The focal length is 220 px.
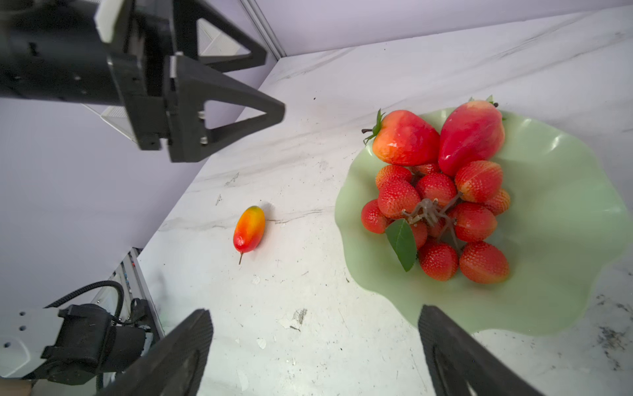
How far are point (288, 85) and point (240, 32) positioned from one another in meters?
0.453

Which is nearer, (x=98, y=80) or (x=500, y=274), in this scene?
(x=98, y=80)

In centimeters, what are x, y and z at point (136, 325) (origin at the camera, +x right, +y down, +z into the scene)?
(-34.6, 24.6, 43.5)

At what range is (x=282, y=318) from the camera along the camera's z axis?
309mm

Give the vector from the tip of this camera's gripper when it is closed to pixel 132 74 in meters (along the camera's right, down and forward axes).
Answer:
(-0.095, -0.108, 0.023)

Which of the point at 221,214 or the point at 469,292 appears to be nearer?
the point at 469,292

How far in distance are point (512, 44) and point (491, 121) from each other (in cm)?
23.2

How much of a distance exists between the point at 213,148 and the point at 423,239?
21.2 cm

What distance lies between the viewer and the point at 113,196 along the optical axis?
22.56 inches

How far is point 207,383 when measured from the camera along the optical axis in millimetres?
318

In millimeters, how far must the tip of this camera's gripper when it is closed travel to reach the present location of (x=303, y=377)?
228

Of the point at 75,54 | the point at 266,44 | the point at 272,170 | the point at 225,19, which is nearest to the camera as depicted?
the point at 75,54

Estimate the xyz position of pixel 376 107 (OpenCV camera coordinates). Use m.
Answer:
(0.118, -0.145, 0.412)

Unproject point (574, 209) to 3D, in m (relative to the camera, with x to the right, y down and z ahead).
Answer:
(0.211, 0.013, 0.179)

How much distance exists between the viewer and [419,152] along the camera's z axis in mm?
237

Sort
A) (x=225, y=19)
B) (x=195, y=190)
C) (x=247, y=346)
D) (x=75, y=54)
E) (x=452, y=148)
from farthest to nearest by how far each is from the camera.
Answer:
1. (x=195, y=190)
2. (x=247, y=346)
3. (x=452, y=148)
4. (x=225, y=19)
5. (x=75, y=54)

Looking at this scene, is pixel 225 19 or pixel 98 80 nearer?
pixel 98 80

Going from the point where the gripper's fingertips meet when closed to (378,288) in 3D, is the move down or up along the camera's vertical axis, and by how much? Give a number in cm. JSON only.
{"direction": "down", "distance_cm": 3.5}

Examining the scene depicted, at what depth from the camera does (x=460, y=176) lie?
207 millimetres

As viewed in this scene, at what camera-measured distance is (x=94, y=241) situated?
1.881 ft

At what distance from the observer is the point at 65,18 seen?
0.403 feet

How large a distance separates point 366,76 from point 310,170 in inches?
9.00

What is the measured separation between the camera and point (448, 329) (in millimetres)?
76

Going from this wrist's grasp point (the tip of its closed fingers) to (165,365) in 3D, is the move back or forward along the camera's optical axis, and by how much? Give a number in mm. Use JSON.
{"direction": "back", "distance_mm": 27}

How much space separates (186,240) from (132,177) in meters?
0.245

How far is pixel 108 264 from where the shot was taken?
60.8 centimetres

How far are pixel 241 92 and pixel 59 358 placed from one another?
0.425 m
